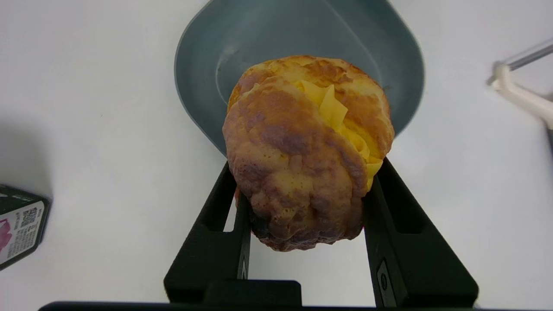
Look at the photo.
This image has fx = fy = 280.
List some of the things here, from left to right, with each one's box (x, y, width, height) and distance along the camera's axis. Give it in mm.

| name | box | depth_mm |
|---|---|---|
| black box | [0, 185, 51, 85] | 165 |
| gray plate | [175, 0, 249, 154] | 181 |
| white plastic handle | [491, 63, 62, 67] | 205 |

